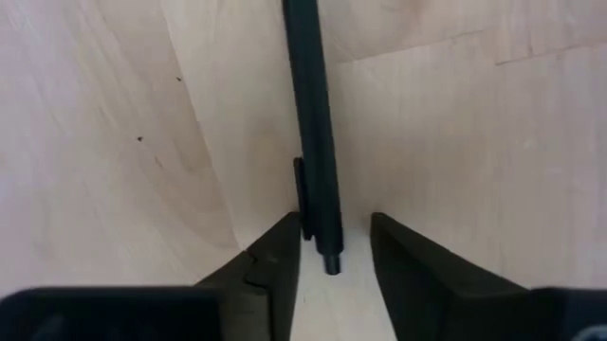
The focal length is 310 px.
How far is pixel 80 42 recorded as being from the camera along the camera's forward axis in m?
0.094

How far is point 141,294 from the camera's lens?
0.035 meters

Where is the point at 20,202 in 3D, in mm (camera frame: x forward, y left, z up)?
(114, 107, -11)

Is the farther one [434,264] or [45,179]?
[45,179]

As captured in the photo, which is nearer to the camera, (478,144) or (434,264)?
(434,264)

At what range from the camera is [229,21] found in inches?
3.56

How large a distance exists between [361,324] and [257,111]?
95 mm

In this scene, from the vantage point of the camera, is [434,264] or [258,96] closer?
[434,264]

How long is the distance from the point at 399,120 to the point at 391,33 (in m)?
0.026

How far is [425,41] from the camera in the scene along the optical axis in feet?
0.296

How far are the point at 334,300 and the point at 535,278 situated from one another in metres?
0.077

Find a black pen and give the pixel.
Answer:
[313, 133]

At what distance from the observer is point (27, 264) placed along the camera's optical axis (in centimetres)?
12.3

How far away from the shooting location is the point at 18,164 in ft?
0.357

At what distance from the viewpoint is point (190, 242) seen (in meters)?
0.116

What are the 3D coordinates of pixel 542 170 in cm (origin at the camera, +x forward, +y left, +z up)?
(10.1, -7.9, 0.1)

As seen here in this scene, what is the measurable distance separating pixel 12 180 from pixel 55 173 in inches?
0.67

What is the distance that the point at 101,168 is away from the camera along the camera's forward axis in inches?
4.25
